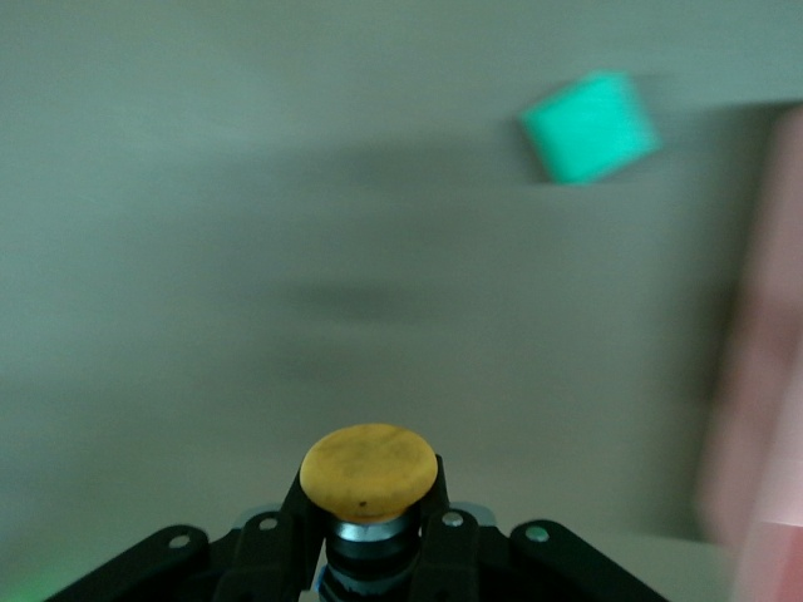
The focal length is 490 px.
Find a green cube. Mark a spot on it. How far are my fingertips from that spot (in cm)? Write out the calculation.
Where the fingertips would meet: pixel (372, 479), depth ~ 16.4 cm
Green cube: pixel (592, 128), depth ~ 26.9 cm
Forward = object depth - fingertip depth = 26.9 - 16.4 = 10.5 cm
Right of the fingertips ~ 11.6 cm
Down from the fingertips ~ -15.7 cm
Straight-line distance = sqrt(forward**2 + right**2 + down**2) = sqrt(10.5**2 + 11.6**2 + (-15.7)**2) = 22.2 cm
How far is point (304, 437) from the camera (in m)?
0.454
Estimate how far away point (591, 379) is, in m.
0.370
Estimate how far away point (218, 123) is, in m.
0.374
